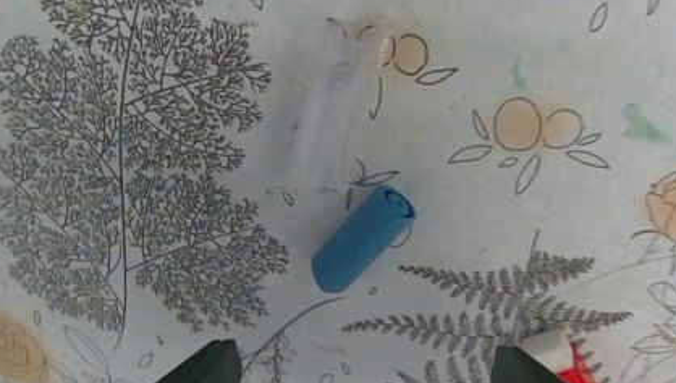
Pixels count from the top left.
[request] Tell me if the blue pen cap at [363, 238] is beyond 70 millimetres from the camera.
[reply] yes
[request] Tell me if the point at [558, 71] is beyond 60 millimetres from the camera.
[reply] yes
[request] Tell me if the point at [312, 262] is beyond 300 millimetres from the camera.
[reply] no
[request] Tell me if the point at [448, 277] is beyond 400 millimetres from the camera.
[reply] no
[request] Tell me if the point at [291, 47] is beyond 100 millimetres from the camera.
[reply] yes
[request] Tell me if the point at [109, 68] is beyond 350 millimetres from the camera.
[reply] no
